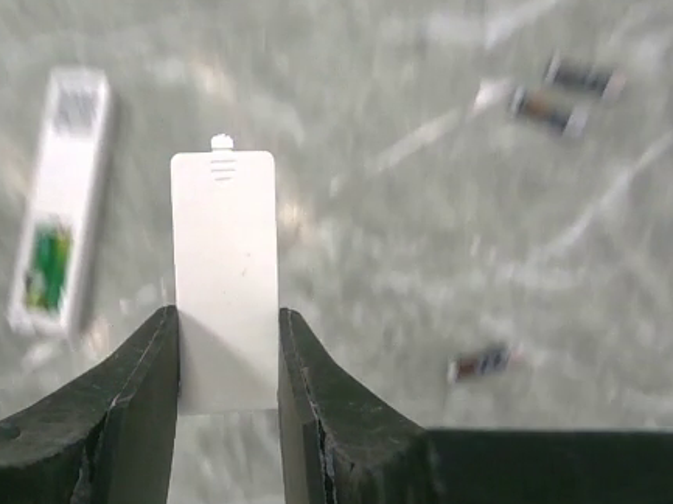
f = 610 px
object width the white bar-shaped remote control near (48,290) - 3.7 cm
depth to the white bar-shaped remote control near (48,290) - 33.5 cm
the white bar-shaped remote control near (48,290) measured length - 16.2 cm
